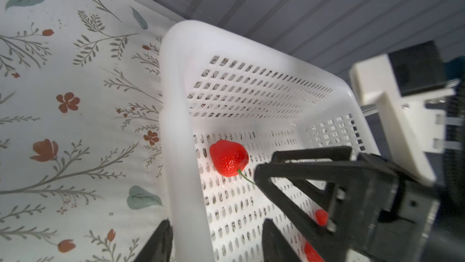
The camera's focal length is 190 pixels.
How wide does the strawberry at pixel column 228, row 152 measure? Maybe 3.8 centimetres.
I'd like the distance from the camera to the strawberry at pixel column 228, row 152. That's 20.8 centimetres.
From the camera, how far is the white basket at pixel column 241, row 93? 20.9 centimetres from the camera.
